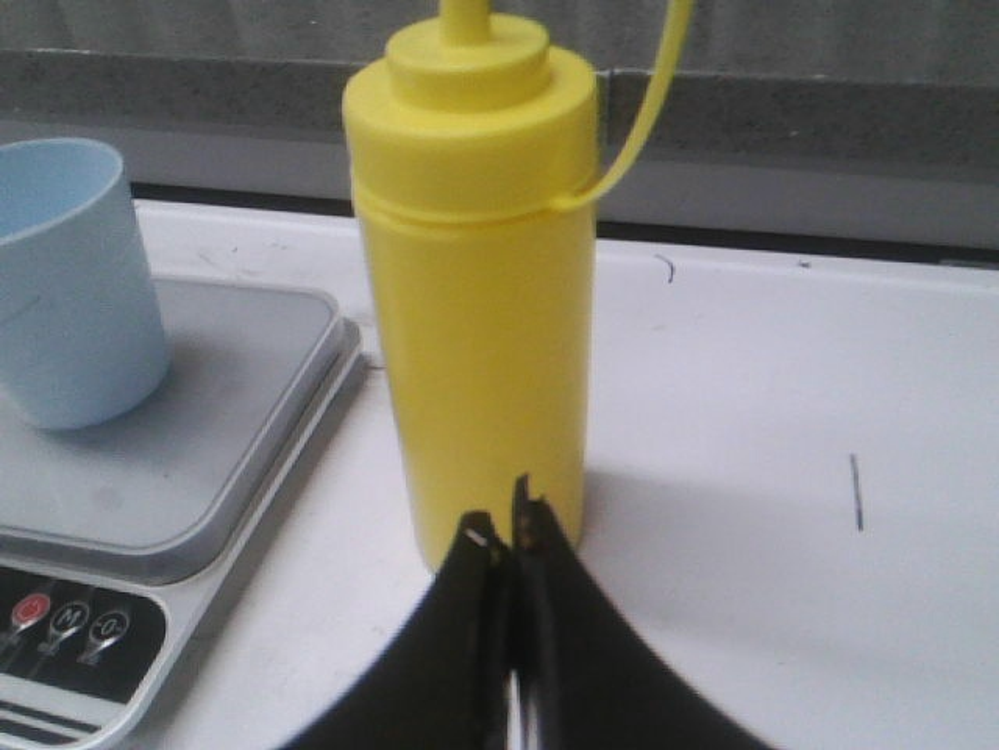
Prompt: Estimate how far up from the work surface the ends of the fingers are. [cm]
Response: The tips are 12.8 cm up.

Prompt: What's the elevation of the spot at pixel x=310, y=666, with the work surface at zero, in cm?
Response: Its height is 0.0 cm.

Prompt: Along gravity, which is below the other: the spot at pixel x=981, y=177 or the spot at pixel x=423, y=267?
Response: It's the spot at pixel x=981, y=177.

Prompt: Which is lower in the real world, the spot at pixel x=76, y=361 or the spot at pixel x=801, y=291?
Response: It's the spot at pixel x=801, y=291.

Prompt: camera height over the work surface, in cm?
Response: It's 22.6 cm up.

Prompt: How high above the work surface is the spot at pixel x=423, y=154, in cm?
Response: It's 16.2 cm up.

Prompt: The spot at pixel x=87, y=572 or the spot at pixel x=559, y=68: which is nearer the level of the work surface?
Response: It's the spot at pixel x=87, y=572.

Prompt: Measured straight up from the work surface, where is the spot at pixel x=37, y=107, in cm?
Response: Its height is 5.9 cm.

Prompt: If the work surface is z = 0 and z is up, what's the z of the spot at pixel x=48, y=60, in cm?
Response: Its height is 8.8 cm.

